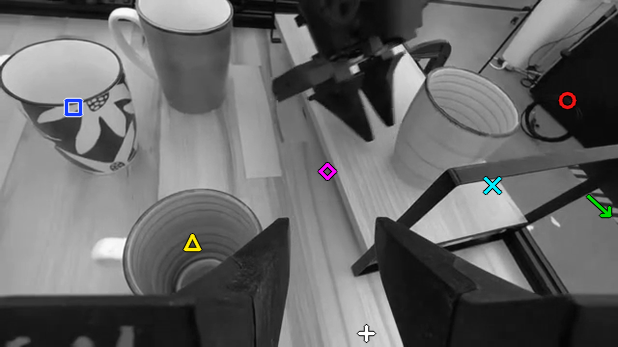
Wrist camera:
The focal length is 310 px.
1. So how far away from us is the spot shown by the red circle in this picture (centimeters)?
193.8cm.
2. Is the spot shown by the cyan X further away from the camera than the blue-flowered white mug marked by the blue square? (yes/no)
Yes.
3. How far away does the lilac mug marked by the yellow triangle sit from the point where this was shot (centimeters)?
25.7cm.
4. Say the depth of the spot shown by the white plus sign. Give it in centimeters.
28.7cm.
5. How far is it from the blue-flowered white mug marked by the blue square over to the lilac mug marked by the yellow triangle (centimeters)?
13.9cm.
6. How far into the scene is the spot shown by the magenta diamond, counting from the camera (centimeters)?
38.7cm.
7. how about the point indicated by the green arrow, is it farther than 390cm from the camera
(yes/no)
No.
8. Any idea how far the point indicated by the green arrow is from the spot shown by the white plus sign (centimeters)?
204.3cm.
